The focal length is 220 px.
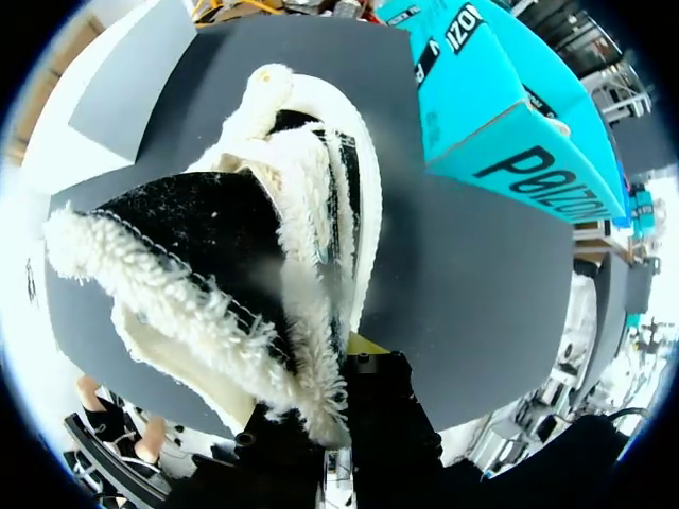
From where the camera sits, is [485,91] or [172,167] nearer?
[485,91]

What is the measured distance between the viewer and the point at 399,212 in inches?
9.06

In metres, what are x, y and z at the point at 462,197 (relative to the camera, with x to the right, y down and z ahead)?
(0.148, -0.067, 0.241)

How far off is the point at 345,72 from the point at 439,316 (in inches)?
12.96

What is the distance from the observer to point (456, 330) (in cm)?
24.0

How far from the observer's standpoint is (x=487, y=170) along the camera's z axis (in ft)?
0.630

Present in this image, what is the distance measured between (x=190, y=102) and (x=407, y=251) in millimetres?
342

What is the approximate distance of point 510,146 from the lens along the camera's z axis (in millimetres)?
136

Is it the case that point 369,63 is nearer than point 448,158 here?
No

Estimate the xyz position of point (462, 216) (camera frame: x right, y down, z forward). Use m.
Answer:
(0.145, -0.042, 0.241)

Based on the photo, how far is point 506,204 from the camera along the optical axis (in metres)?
0.251

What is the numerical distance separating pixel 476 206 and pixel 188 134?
37.4 centimetres

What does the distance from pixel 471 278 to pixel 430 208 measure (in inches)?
4.01

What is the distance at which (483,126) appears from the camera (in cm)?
12.8

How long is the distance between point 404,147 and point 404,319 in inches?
7.64

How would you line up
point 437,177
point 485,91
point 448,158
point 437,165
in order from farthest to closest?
1. point 437,177
2. point 437,165
3. point 448,158
4. point 485,91

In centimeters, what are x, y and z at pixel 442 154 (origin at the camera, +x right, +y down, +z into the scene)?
(10.2, -9.8, 19.3)

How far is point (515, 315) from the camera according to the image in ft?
0.837

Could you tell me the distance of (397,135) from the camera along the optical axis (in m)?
0.232

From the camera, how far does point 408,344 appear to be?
23.1 cm

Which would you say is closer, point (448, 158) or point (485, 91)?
point (485, 91)

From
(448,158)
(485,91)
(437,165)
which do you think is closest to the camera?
(485,91)

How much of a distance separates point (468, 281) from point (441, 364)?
0.109m
